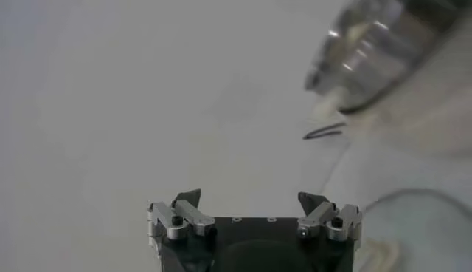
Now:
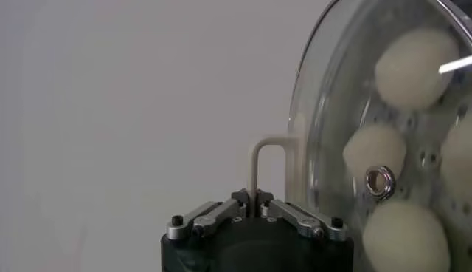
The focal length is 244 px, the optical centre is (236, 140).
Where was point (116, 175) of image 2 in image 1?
[173, 36]
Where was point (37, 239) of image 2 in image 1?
[104, 58]
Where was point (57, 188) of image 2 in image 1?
[129, 29]
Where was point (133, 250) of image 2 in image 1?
[166, 93]
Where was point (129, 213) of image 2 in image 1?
[172, 67]
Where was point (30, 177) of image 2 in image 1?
[114, 14]
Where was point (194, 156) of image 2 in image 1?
[233, 45]
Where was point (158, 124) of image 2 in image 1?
[216, 13]
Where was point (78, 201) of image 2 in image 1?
[140, 44]
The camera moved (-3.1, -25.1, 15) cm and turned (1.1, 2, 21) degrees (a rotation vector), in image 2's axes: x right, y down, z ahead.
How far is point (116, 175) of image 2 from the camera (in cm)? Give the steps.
Same point in image 1: (173, 36)
Lens distortion: small
With the camera's turn undone = (173, 36) rotated by (-1.1, -2, -21) degrees = (132, 71)
Disparity in y = 71 - 175 = -104 px
Pixels from centre = 71 - 140 = -69 px
Depth = (focal length × move down - pixels from centre × move ahead) / disparity = (244 × (-25.1) - (-69) × 15) / (-104) = (-6124.4 - (-1035)) / (-104) = -5089.4 / (-104) = 48.9 cm
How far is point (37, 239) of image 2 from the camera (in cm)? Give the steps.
Same point in image 1: (104, 58)
Lens distortion: small
With the camera's turn undone = (104, 58) rotated by (-1.1, -2, -21) degrees = (73, 116)
Disparity in y = 116 - 239 = -123 px
Pixels from centre = 116 - 140 = -24 px
Depth = (focal length × move down - pixels from centre × move ahead) / disparity = (244 × (-25.1) - (-24) × 15) / (-123) = (-6124.4 - (-360)) / (-123) = -5764.4 / (-123) = 46.9 cm
